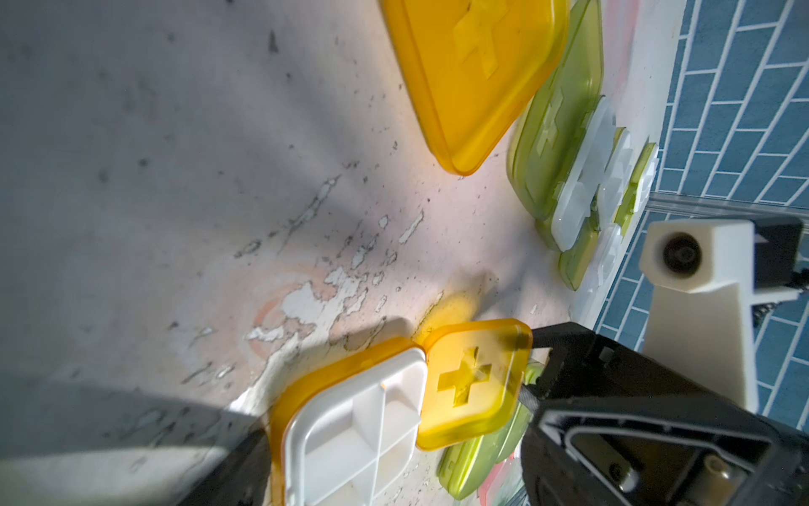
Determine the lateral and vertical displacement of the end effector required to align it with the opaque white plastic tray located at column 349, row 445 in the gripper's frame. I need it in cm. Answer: left: 1.8 cm / down: 1.7 cm
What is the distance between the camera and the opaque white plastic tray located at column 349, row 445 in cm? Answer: 10.9 cm
